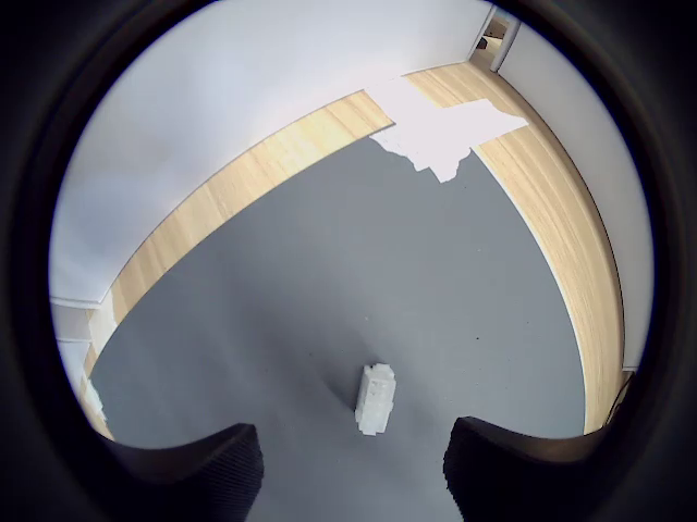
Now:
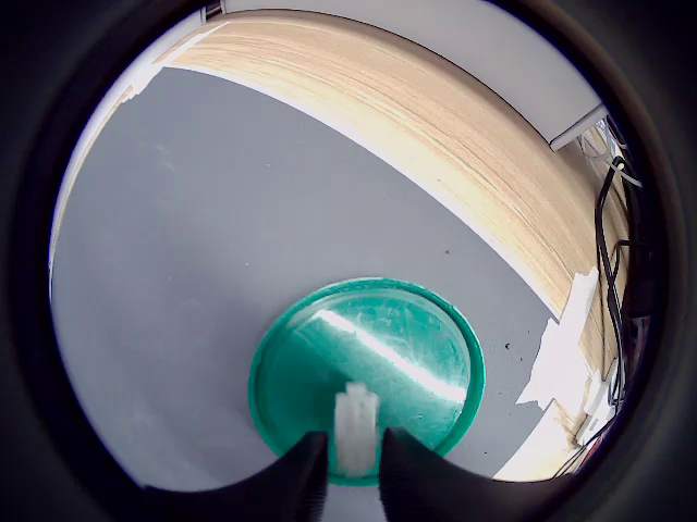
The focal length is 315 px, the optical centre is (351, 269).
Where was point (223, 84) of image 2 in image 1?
[565, 316]
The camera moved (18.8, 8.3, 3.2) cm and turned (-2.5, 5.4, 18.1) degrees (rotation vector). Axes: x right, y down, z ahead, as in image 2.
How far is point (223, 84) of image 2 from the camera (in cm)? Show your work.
Match in image 1: (565, 316)
Lens distortion: too large to triangulate
Estimated depth ≈ 11.5 cm
